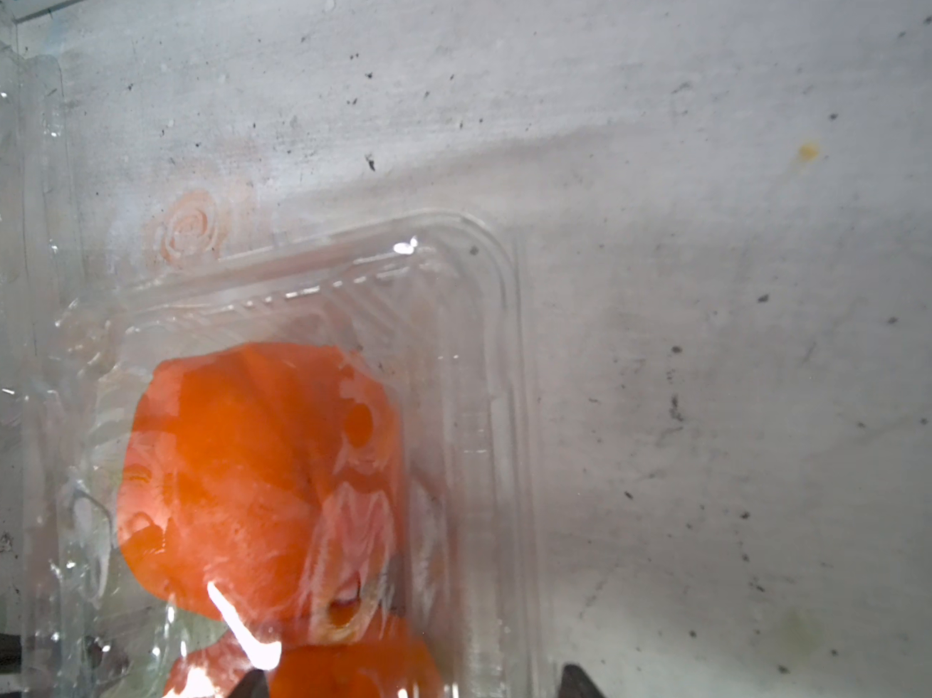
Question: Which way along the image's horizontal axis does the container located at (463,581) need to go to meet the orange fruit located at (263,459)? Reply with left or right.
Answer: left

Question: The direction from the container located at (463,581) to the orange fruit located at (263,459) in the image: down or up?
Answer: up

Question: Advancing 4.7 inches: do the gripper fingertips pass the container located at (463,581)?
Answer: yes

